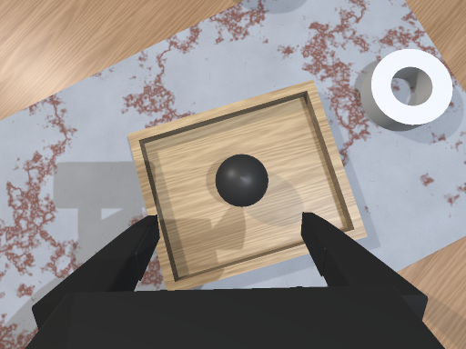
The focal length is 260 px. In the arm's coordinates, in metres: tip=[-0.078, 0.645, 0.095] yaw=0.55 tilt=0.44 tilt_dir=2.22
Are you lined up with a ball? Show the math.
Ball: at (241, 180)
Spot straight below the gripper: (235, 216)
Gap right in the picture ≈ 0.005 m
Gap up in the picture ≈ 0.026 m
Picture right, in the arm's axes = (cos(yaw), sin(yaw)) = (cos(0.55), sin(0.55)) = (0.853, 0.523)
Picture up, in the arm's axes = (-sin(yaw), cos(yaw)) = (-0.523, 0.853)
Move = gap right × picture right + gap up × picture up = 0.005 × (0.853, 0.523) + 0.026 × (-0.523, 0.853) = (-0.009, 0.025) m
Target = tip + move = (-0.078, 0.645) + (-0.009, 0.025) = (-0.087, 0.670) m
Distance to move = √((-0.009)² + 0.025²) = 0.027 m
Lined up (within 0.02 m)? 0.027 ≥ 0.02, so no
